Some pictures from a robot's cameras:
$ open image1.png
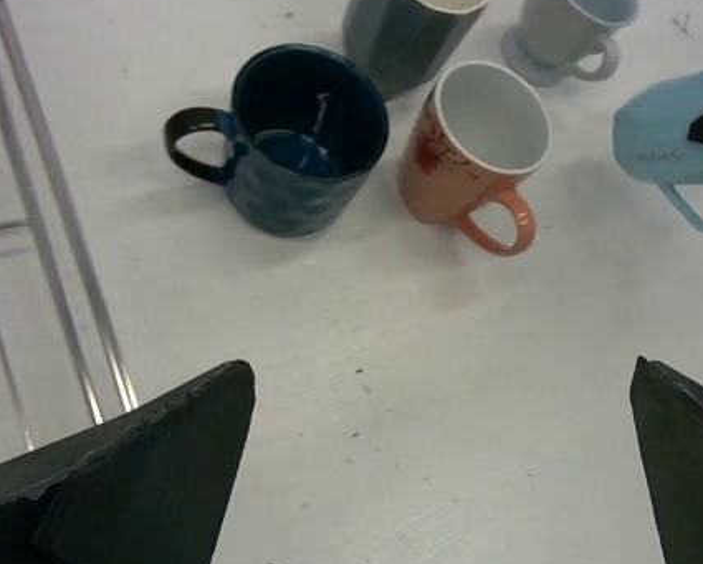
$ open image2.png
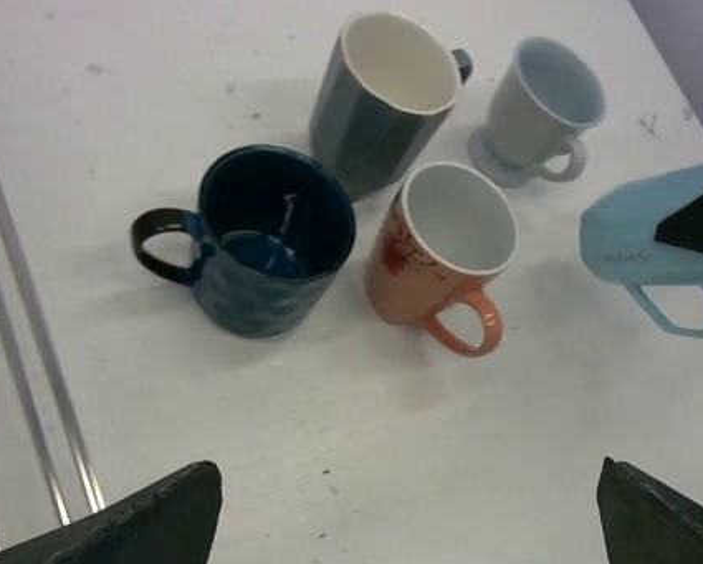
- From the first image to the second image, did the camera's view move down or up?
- up
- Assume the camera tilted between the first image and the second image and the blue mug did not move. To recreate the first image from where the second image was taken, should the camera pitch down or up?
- down
